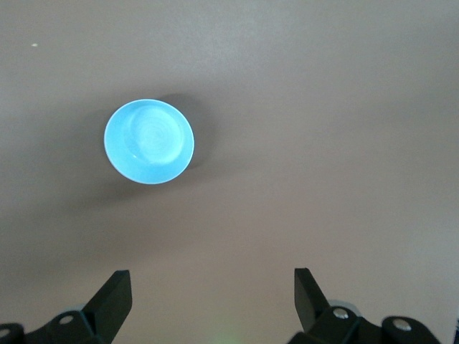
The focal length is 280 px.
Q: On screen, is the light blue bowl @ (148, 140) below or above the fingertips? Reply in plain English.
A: In the frame, the light blue bowl @ (148, 140) is above the fingertips.
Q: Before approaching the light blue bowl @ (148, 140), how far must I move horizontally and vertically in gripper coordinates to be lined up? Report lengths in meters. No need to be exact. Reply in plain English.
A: The in-plane displacement from the gripper axis to the light blue bowl @ (148, 140) amounts to 0.11 meters left and 0.08 meters up.
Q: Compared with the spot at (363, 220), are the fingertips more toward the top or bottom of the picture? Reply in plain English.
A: The fingertips are nearer the bottom of the picture than the spot at (363, 220).
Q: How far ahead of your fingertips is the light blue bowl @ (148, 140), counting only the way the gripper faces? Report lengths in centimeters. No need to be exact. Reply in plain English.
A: Projected onto the approach axis, the distance from the fingertips to the light blue bowl @ (148, 140) comes to 27 centimeters.
